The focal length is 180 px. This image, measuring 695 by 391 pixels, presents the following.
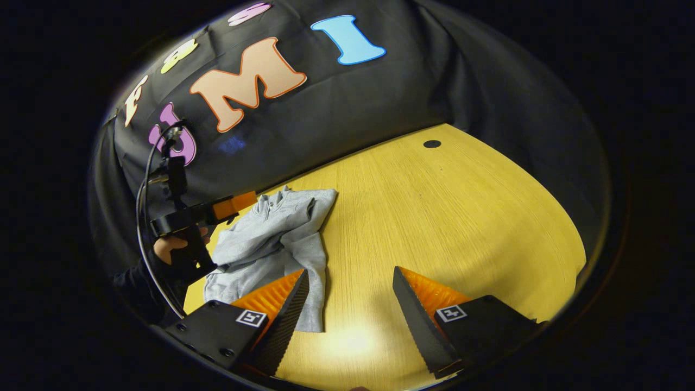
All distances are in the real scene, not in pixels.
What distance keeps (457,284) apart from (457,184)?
236 mm

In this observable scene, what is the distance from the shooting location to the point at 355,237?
1.094 feet

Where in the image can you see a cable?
(144, 189)

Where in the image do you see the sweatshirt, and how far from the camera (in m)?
(277,239), 0.368 m

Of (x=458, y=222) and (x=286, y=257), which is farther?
(x=286, y=257)

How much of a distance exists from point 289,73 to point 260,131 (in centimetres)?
26.1

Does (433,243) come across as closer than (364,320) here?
No

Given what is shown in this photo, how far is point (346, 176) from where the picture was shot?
542mm

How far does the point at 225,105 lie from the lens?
41.5 cm

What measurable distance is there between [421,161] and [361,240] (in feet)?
0.98

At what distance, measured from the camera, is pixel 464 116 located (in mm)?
526

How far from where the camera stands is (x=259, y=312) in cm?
7.1

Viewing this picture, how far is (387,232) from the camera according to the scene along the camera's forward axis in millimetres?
311

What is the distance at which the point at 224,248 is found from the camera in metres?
0.39

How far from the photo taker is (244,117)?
475mm

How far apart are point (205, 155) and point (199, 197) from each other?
24.8cm

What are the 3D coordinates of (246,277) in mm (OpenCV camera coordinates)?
(-251, 218, 337)

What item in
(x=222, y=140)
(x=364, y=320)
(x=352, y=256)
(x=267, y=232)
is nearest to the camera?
(x=364, y=320)

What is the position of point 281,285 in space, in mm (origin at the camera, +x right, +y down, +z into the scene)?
(-50, 73, 110)
